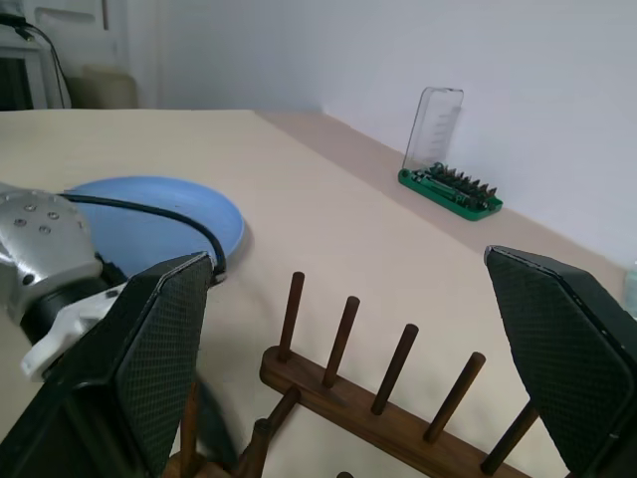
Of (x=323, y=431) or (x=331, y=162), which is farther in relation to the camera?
(x=331, y=162)

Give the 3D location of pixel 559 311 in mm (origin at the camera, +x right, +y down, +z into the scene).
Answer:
(45, 14, 72)

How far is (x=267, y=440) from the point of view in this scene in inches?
6.04

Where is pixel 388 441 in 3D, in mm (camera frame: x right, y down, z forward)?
(46, 126, 242)

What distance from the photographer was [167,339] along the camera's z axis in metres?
0.07

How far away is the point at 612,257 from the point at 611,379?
639mm

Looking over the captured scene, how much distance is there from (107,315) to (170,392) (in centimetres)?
1.9

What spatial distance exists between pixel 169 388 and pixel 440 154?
0.74 meters

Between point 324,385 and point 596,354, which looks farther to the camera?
point 324,385

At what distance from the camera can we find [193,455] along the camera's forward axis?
7.71 inches

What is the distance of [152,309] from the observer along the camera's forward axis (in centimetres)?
6.8

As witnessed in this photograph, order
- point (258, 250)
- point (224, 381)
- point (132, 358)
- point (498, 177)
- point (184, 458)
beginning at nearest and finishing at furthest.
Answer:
point (132, 358) → point (184, 458) → point (224, 381) → point (258, 250) → point (498, 177)

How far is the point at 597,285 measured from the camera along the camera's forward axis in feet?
0.24

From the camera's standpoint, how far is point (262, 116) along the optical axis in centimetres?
84.4

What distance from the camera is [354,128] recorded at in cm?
88.3

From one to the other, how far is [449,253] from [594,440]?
44.6 cm

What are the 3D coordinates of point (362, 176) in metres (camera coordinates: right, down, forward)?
(0.081, -0.101, 0.658)

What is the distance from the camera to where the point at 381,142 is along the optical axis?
0.84 metres

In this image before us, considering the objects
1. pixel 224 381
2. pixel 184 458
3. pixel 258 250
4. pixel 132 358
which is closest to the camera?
pixel 132 358

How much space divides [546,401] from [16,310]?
23.9cm

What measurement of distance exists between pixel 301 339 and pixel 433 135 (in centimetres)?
52.5

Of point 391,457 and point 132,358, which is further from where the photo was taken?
point 391,457

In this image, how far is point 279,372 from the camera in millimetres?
268
